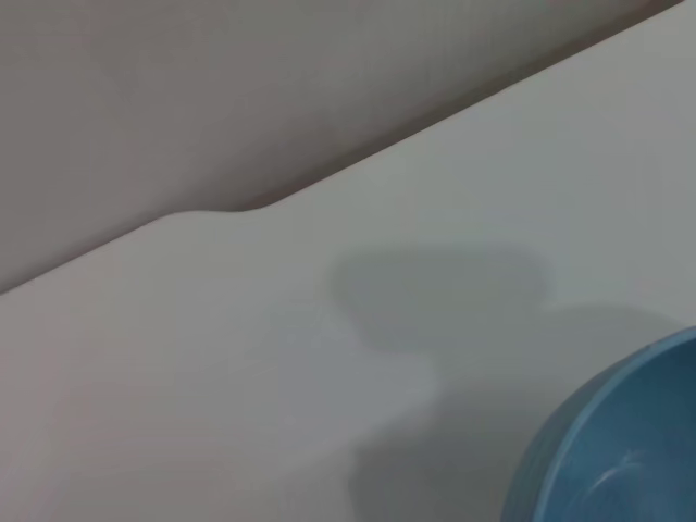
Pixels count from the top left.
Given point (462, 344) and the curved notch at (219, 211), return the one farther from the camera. I think the curved notch at (219, 211).
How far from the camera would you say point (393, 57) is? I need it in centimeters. It's about 36.3 cm away.
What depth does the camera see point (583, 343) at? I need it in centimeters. Somewhere near 30.7 cm.
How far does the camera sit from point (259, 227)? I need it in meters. The depth is 0.363 m.
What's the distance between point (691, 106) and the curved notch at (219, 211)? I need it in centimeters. Close to 27.0 cm.
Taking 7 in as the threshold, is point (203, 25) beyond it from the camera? yes
